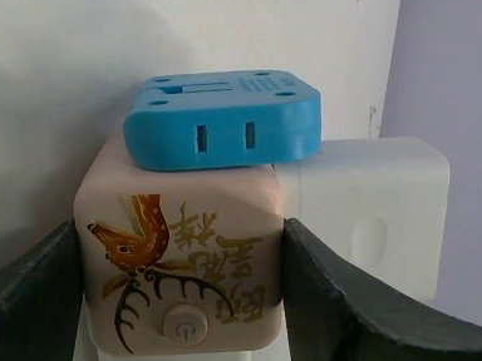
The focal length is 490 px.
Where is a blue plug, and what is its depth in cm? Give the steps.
Pixel: (225, 119)
Edges: (123, 127), (322, 113)
Span in pixels = √((322 - 123)² + (127 - 113)²) = 199 px
Real span ≈ 5.4 cm
Distance = focal length × real span / span in pixels = 490 × 5.4 / 199 = 13.3 cm
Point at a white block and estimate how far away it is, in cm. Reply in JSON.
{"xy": [372, 207], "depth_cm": 15.3}
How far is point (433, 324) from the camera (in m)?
0.074
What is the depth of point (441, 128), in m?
0.779
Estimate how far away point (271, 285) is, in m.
0.134
